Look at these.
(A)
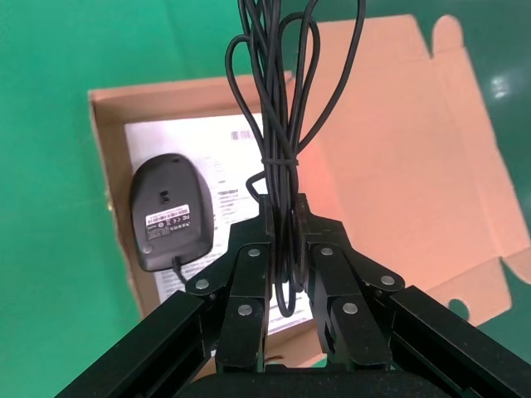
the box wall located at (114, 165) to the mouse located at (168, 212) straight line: 2.5 inches
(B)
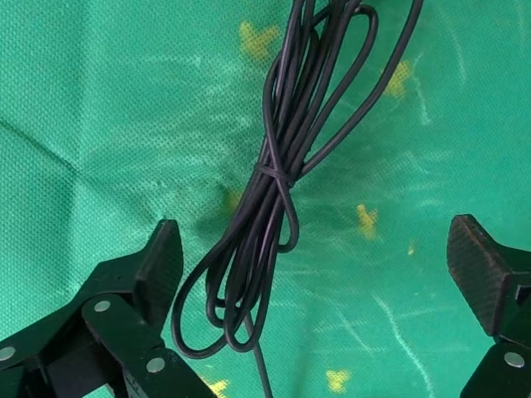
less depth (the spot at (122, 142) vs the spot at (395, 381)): the spot at (122, 142)
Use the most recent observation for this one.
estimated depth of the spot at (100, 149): 6.1 inches
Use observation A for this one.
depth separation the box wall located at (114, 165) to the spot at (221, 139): 1.8 inches
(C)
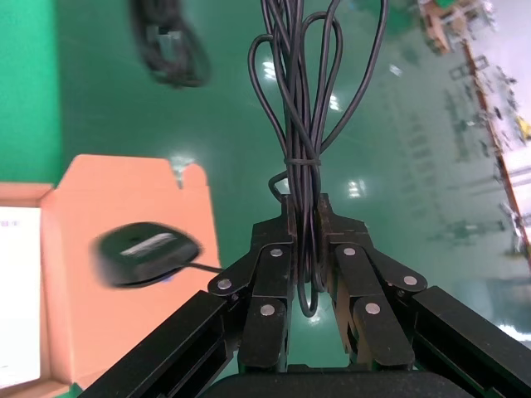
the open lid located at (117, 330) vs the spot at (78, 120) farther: the spot at (78, 120)
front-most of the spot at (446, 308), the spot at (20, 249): the spot at (446, 308)
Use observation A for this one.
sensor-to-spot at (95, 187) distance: 11.3 inches
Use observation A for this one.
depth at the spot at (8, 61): 11.0 inches
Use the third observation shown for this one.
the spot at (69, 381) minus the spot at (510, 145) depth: -134.1 inches
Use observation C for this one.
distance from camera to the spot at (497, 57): 151.3 inches
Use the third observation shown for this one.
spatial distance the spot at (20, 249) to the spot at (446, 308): 19.5 inches
